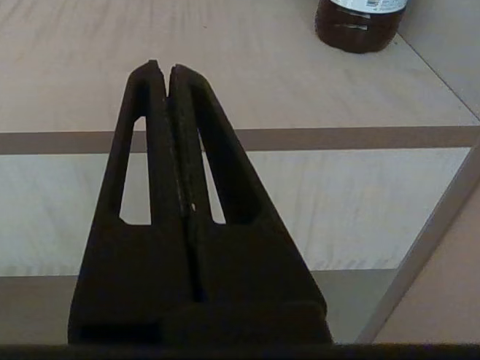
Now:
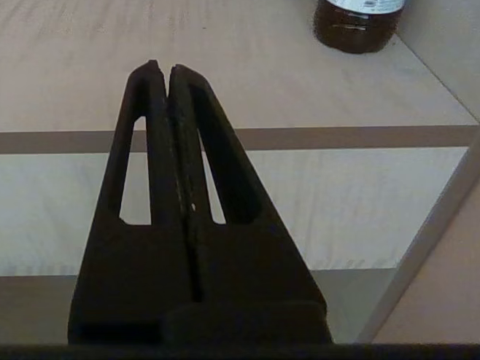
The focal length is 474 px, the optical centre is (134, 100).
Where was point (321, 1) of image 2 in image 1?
[323, 0]
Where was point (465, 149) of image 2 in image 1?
[468, 150]
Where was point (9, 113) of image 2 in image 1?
[9, 113]
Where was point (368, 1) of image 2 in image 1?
[370, 0]
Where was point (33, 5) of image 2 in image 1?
[33, 4]
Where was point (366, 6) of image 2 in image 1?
[368, 5]
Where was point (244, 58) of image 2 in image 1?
[245, 58]
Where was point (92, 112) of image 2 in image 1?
[92, 112]
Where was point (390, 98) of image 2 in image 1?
[392, 98]
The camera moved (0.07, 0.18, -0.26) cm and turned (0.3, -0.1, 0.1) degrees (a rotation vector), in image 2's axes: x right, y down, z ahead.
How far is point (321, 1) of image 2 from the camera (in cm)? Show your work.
In image 1: (323, 0)
Lens distortion: small
Corrected for the turn = (323, 0) rotated by (-0.3, 0.1, -0.1) degrees = (324, 2)
Disparity in x = 324 - 321 = 3 px, too small to triangulate
Depth ≈ 37.8 cm
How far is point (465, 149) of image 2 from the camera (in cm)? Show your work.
In image 1: (468, 150)
Lens distortion: small
Corrected for the turn = (468, 150) rotated by (-0.3, 0.1, -0.1) degrees = (470, 152)
Disparity in x = 470 - 465 = 5 px, too small to triangulate
Depth ≈ 32.5 cm
